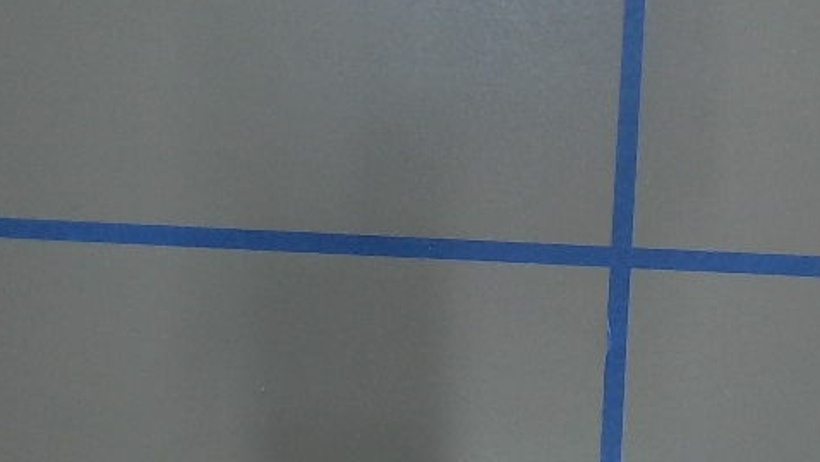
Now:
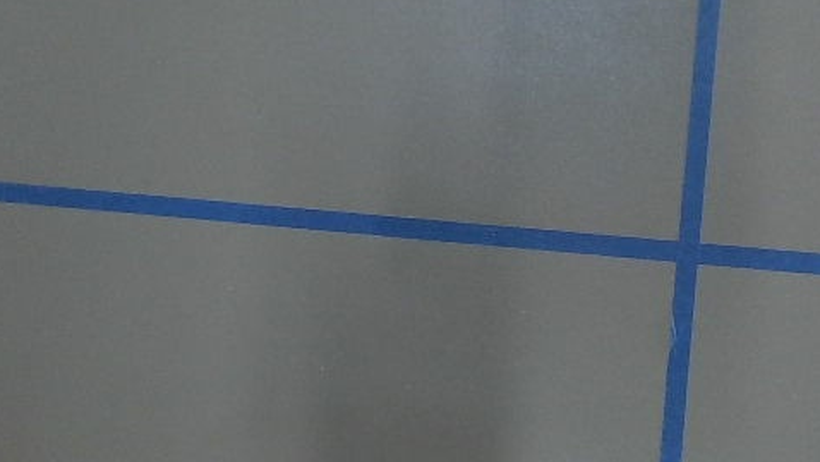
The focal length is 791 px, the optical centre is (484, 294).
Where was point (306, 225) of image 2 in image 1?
[241, 244]
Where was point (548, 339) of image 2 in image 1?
[487, 348]
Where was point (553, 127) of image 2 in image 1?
[484, 138]
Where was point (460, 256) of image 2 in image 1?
[397, 270]
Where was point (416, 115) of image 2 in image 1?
[346, 130]
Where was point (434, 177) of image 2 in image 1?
[368, 191]
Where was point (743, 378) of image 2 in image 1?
[678, 379]
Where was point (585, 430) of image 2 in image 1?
[527, 436]
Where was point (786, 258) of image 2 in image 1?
[716, 259]
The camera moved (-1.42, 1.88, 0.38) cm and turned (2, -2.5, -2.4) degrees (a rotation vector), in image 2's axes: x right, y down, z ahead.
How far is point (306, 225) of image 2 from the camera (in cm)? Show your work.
Same point in image 1: (241, 244)
Lens distortion: small
Without the rotation = (241, 244) rotated by (-2, 2.5, 2.4) degrees = (280, 263)
Shift in y = 263 - 225 = 38 px
Pixels from centre = 263 - 294 = -31 px
Depth = (focal length * move down - pixels from centre * move ahead) / shift = (791 * 1.88 - (-31) * 0.38) / 38 = (1487.08 - (-11.78)) / 38 = 1498.86 / 38 = 39.4 cm
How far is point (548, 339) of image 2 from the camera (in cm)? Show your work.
Same point in image 1: (487, 348)
Lens distortion: small
Without the rotation = (487, 348) rotated by (-2, 2.5, 2.4) degrees = (519, 377)
Shift in y = 377 - 339 = 38 px
Pixels from centre = 377 - 294 = 83 px
Depth = (focal length * move down - pixels from centre * move ahead) / shift = (791 * 1.88 - 83 * 0.38) / 38 = (1487.08 - 31.54) / 38 = 1455.54 / 38 = 38.3 cm
